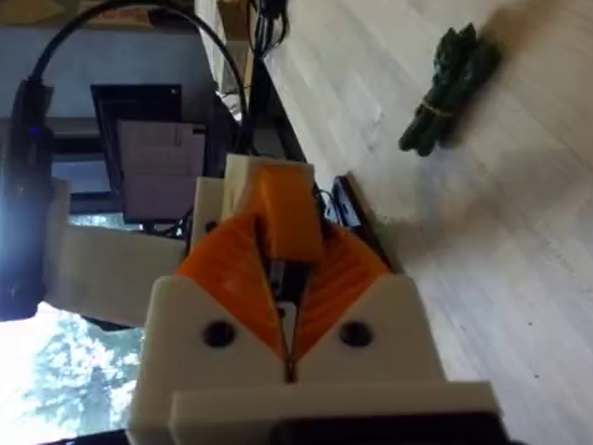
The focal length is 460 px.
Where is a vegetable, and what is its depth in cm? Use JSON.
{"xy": [448, 72], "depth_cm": 29.5}
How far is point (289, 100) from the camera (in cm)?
71.1
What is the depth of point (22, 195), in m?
0.271
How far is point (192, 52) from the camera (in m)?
2.927
